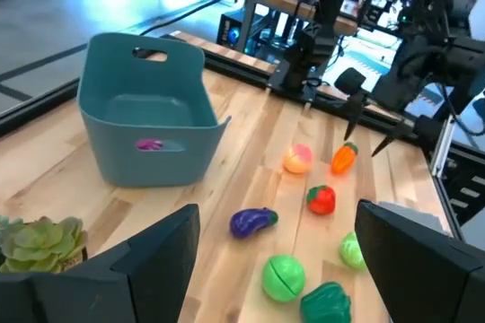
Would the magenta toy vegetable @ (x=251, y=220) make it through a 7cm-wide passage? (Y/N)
Y

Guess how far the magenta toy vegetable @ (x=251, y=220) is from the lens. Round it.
Approx. 15in

